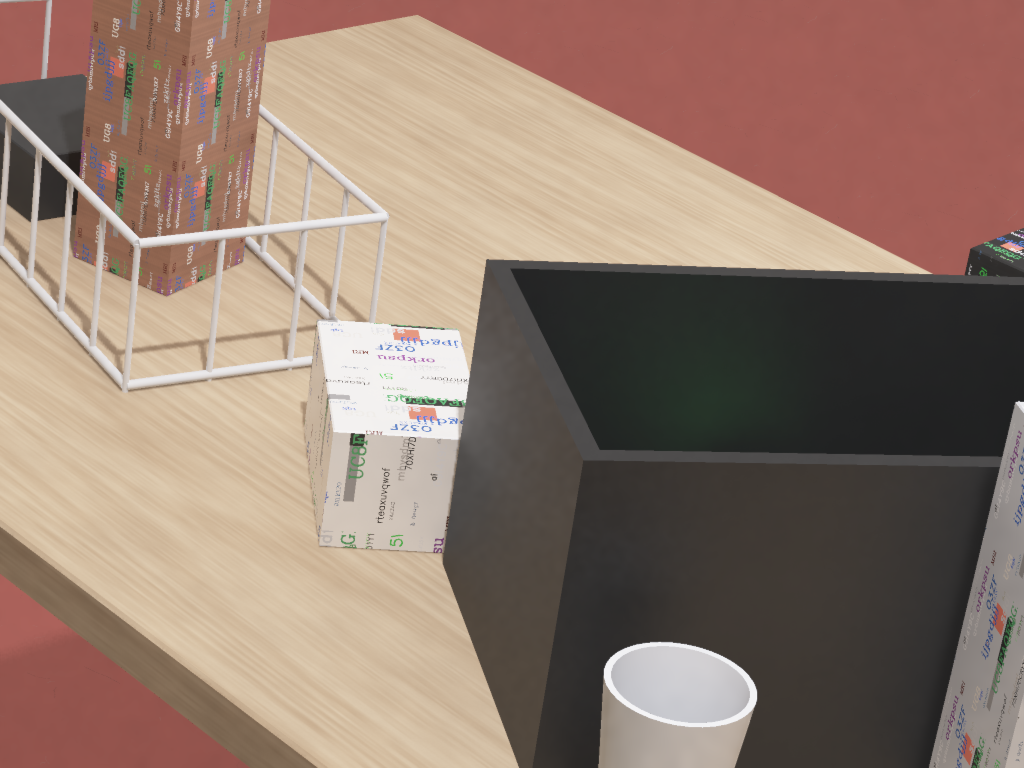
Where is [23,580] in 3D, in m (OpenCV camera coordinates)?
(-0.243, 0.098, 1.481)

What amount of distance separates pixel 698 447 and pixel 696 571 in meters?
0.204

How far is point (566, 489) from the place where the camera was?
1.286 m

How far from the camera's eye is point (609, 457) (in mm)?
1267

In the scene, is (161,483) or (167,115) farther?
(167,115)

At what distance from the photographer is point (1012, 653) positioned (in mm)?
1286

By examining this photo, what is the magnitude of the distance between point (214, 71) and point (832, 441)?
17.12 inches

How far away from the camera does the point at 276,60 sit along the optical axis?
83.10 inches

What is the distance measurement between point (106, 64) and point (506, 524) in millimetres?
470

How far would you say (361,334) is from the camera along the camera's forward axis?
1579 millimetres

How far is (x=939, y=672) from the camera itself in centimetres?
135.5

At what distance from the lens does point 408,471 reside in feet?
4.898

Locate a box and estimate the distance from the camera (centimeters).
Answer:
(384, 433), 148.2 centimeters

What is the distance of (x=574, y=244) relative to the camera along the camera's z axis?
1892 mm

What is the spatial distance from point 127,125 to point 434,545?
357 mm

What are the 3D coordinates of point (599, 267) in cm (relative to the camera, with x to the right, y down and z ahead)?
(4.2, -5.6, 144.3)

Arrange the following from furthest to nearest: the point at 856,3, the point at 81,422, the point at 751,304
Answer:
the point at 856,3 → the point at 81,422 → the point at 751,304

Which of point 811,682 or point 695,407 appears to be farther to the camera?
point 695,407
